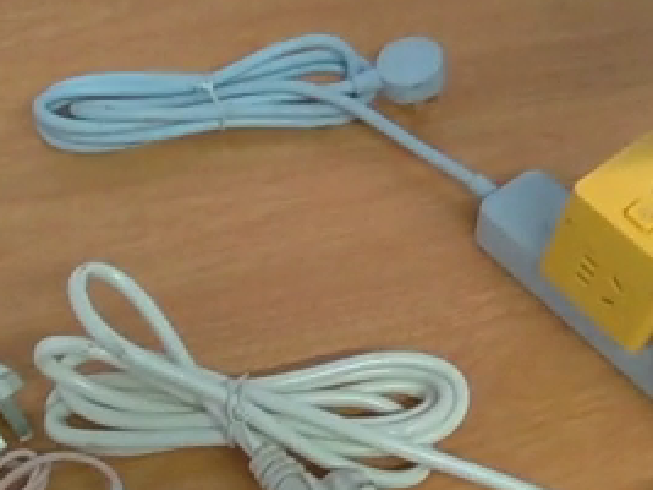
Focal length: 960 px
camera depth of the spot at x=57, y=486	383 millimeters
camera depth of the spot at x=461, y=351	436 millimeters
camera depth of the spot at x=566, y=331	447 millimeters
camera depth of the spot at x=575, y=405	422 millimeters
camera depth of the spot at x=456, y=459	383 millimeters
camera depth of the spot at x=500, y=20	588 millimeters
